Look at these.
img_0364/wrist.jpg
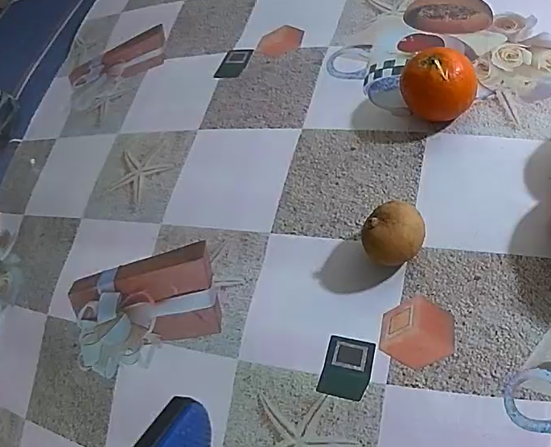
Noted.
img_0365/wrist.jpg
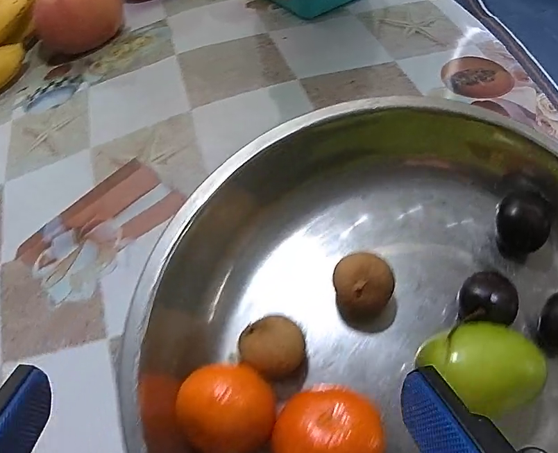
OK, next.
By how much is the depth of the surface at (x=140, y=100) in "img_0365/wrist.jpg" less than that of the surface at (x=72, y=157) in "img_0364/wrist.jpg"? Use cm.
6.9 centimeters

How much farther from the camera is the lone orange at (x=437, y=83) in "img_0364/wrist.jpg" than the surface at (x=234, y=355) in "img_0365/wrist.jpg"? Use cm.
3.5 centimeters

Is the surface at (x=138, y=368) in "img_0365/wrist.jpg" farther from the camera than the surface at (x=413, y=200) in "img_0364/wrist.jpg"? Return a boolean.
false

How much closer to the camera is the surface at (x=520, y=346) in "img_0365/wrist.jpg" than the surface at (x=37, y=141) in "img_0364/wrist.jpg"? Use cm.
22.1 centimeters

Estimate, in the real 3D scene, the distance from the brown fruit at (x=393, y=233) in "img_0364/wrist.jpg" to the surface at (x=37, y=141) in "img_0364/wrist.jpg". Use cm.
29.6 centimeters

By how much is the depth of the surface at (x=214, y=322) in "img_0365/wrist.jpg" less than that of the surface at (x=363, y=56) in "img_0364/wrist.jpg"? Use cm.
9.3 centimeters

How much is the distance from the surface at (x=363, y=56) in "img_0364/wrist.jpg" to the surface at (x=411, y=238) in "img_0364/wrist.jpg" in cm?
12.9 centimeters

